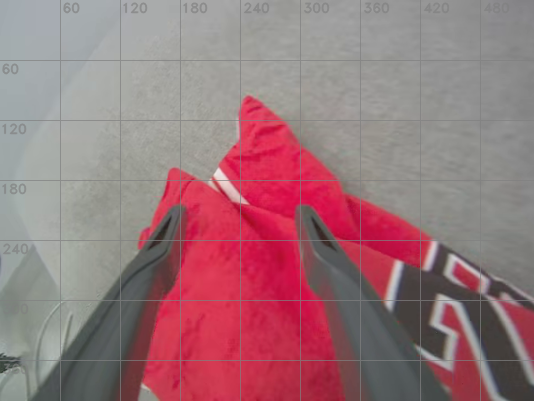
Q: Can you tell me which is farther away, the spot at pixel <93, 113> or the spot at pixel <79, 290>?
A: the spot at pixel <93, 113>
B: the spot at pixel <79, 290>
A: A
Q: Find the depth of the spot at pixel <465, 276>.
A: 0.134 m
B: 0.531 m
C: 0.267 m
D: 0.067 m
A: A
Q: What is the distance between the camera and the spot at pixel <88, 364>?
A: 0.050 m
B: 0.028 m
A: A
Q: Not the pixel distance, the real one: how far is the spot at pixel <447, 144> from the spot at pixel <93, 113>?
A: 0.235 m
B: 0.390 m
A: B
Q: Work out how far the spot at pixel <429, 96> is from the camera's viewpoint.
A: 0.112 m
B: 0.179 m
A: B
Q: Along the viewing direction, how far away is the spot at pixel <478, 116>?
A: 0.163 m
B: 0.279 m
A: A
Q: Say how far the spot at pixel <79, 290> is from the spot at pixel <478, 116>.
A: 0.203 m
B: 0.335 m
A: B
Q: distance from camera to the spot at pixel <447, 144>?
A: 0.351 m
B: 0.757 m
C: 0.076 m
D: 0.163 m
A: D
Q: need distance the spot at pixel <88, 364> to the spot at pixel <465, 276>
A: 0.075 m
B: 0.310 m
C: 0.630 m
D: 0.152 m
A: D
